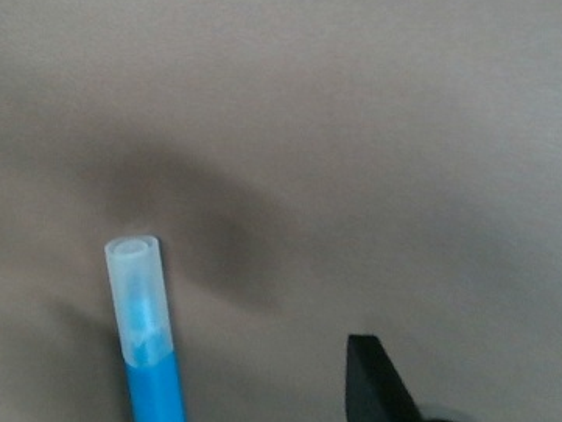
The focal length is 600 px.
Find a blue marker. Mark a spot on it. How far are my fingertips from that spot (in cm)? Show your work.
Where the fingertips would meet: at (175, 349), depth ≈ 16.4 cm
Blue marker: at (148, 366), depth ≈ 17.6 cm
Forward = object depth − fingertip depth = 17.6 − 16.4 = 1.2 cm
Right of the fingertips ≈ -0.9 cm
Down from the fingertips ≈ 1.0 cm
Straight-line distance = √(forward² + right² + down²) = √(1.2² + (-0.9)² + 1.0²) = 1.8 cm
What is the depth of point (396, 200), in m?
0.171
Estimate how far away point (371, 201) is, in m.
0.171
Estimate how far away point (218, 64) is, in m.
0.166
